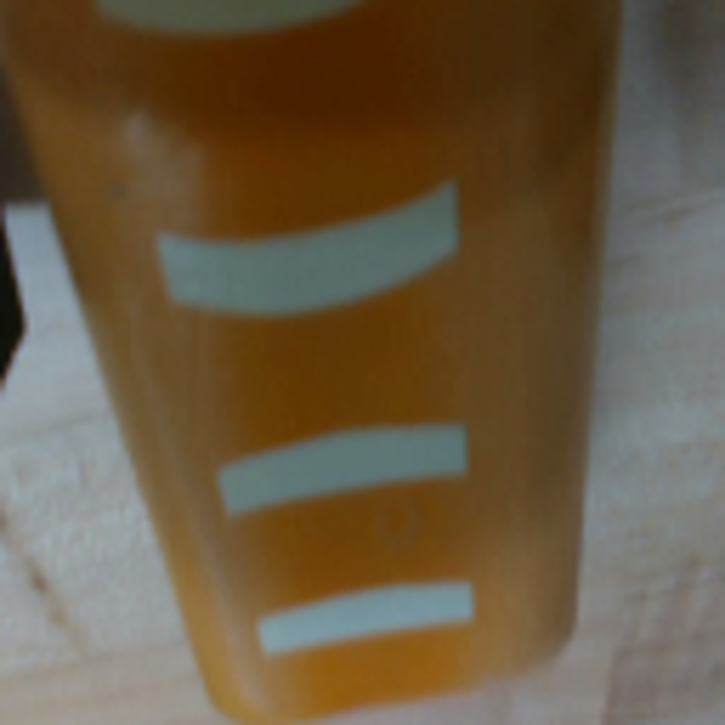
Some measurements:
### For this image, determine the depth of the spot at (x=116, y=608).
3.7 inches.

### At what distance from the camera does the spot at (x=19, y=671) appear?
3.9 inches.

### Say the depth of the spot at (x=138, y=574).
3.5 inches.

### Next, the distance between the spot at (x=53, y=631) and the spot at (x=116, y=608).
0.4 inches.

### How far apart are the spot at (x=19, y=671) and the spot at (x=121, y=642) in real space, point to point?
0.6 inches.

